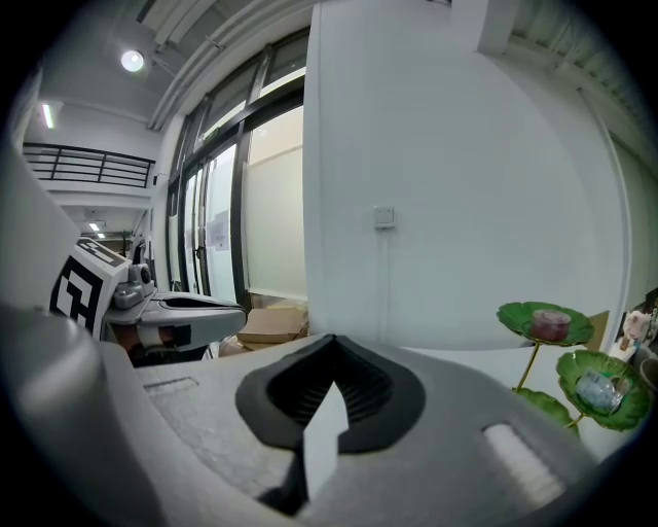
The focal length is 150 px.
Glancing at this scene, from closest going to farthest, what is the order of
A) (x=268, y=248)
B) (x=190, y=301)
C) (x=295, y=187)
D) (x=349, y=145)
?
(x=190, y=301) < (x=349, y=145) < (x=295, y=187) < (x=268, y=248)

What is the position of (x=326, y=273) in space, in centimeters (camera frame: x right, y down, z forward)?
(-2.7, 6.0, 70.5)

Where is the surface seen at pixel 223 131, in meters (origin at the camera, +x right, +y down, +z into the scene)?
(-1.286, -1.524, 1.290)

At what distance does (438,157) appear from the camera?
49.2 centimetres

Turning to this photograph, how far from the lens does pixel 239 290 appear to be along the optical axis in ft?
4.345

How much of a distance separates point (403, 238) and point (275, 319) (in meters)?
0.659

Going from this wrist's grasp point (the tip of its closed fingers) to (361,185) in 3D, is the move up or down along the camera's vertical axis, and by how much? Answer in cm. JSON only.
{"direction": "up", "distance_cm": 37.0}

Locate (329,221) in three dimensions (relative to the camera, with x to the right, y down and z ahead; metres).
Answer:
(-0.013, -0.171, 0.681)

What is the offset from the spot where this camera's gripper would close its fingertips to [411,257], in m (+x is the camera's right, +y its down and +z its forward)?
(0.319, -0.062, 0.466)

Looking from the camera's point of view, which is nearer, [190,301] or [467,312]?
[190,301]

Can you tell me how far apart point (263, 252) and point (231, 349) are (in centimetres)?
83.7

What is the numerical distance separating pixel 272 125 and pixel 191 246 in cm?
177.1

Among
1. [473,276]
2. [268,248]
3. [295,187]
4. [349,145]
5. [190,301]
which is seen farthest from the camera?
[268,248]

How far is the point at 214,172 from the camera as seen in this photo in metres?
1.486

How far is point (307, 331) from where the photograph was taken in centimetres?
73.6

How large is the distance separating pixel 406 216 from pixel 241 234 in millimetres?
1376

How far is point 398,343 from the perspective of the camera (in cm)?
60.7

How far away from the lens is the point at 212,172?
1.505 m

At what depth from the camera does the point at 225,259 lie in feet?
4.698

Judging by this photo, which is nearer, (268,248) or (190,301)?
(190,301)

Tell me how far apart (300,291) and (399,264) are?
2.573 ft

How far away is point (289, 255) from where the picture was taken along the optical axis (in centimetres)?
115.8

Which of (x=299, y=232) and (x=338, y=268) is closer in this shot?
(x=338, y=268)

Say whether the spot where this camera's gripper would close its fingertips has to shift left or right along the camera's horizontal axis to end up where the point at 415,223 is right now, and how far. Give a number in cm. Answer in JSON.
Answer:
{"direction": "right", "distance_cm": 33.3}

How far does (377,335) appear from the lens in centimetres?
64.1

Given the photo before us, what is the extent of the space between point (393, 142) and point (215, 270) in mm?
1984

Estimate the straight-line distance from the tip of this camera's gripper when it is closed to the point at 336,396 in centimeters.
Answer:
35.9
